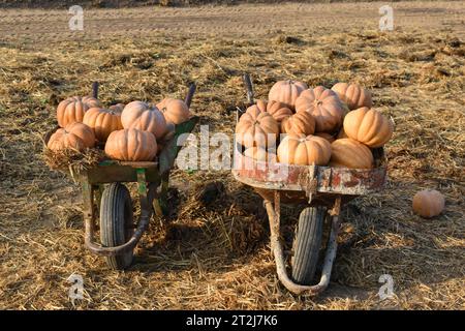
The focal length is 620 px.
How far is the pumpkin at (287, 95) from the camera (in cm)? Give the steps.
Edges: (268, 99), (307, 87)
Physical size ≈ 33.5 cm
Size in pixels = √((307 − 268)² + (99 − 87)²) = 41 px
Depth = focal length × physical size / size in pixels = 620 × 33.5 / 41 = 506.6 cm
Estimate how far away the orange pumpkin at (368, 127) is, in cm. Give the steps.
Edges: (342, 126), (393, 126)
Physical size ≈ 36.0 cm
Size in pixels = 393 − 342 = 51 px
Depth = focal length × physical size / size in pixels = 620 × 36.0 / 51 = 437.6 cm
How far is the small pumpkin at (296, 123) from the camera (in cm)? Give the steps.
Edges: (281, 124), (315, 123)
Physical size ≈ 24.9 cm
Size in pixels = √((315 − 281)² + (124 − 123)²) = 34 px
Depth = focal length × physical size / size in pixels = 620 × 24.9 / 34 = 454.1 cm
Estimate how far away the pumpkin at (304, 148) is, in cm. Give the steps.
Edges: (276, 150), (331, 151)
Physical size ≈ 37.4 cm
Size in pixels = √((331 − 276)² + (151 − 150)²) = 55 px
Depth = focal length × physical size / size in pixels = 620 × 37.4 / 55 = 421.6 cm
